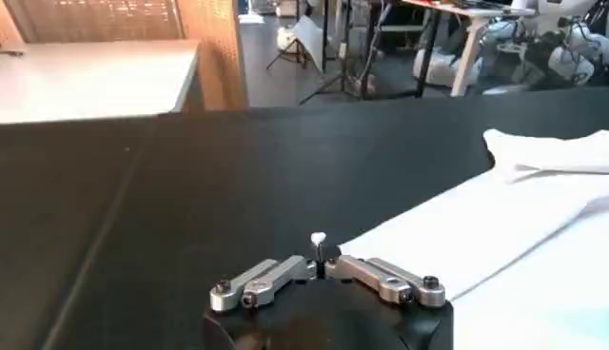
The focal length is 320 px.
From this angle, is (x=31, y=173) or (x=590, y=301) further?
(x=31, y=173)

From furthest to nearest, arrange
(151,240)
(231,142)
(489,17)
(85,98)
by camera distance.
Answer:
1. (489,17)
2. (85,98)
3. (231,142)
4. (151,240)

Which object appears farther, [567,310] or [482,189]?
[482,189]

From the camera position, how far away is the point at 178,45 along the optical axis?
98.0 centimetres

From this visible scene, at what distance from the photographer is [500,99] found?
63.4cm

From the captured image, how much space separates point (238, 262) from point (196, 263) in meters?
0.040

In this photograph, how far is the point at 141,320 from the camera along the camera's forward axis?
0.257 m

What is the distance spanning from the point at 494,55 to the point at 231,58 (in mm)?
2948

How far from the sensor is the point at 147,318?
258 mm

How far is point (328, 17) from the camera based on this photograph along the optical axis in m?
3.278

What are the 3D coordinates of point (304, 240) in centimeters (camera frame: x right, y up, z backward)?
(0.0, -6.4, -33.0)

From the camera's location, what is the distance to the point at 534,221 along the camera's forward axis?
34.6 centimetres

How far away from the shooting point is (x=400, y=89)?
284.5 centimetres

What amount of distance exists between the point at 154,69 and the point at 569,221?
86.5 cm

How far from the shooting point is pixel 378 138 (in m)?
0.500

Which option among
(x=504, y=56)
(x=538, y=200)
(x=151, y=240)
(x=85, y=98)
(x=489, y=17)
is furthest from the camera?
(x=504, y=56)

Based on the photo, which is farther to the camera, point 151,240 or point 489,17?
point 489,17

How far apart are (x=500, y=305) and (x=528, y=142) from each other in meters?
0.329

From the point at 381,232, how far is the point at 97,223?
0.311m

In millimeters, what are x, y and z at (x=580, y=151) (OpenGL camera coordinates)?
(398, 39, -449)

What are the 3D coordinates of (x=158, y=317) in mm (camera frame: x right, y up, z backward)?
(-122, -115, -259)

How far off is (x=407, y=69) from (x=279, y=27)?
2.685 meters

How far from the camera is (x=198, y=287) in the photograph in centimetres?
28.3
